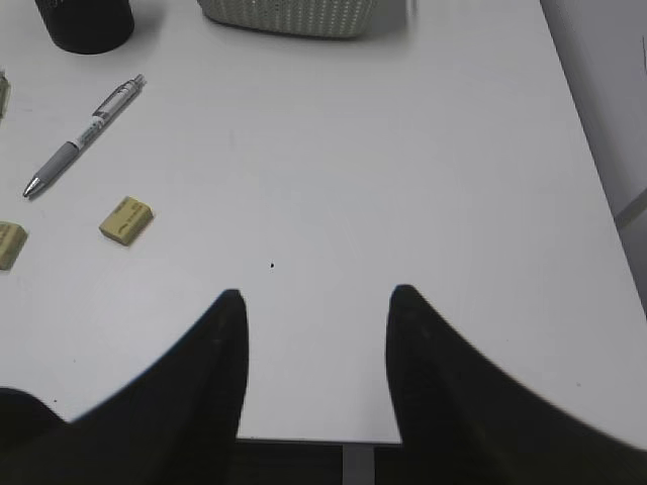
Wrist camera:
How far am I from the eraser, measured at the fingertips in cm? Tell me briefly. approx 27.0 cm
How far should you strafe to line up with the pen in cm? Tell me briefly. Roughly 17.8 cm to the left for the pen.
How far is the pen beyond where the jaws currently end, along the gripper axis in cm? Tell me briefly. Still 28.9 cm.
